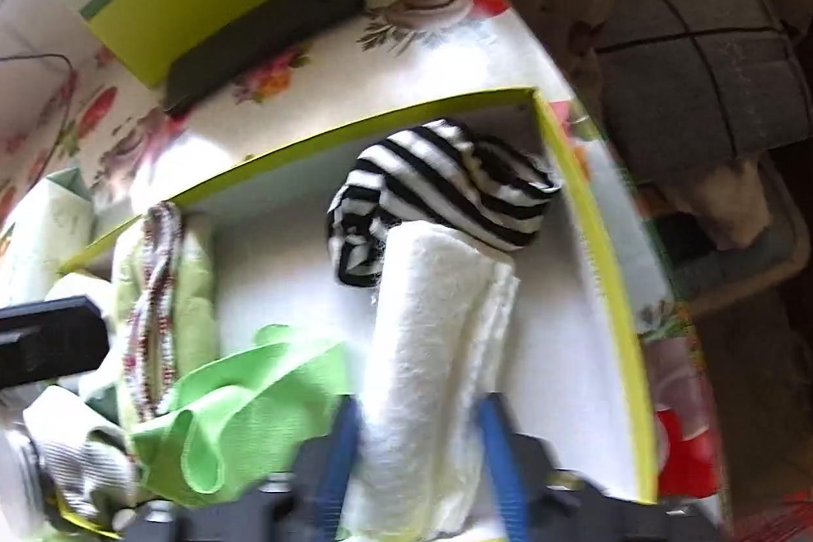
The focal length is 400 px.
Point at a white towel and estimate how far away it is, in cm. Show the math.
Location: (448, 290)
Endpoints: (364, 379), (475, 398)
Span in pixels = √((475 − 364)² + (398 − 379)²) = 113 px
Physical span ≈ 3.4 cm
Distance = focal length × physical span / span in pixels = 400 × 3.4 / 113 = 12.0 cm
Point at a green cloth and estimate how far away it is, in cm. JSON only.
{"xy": [235, 424], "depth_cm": 12.4}
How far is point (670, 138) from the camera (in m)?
0.348
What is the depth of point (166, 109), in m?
0.224
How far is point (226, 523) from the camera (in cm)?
6.5
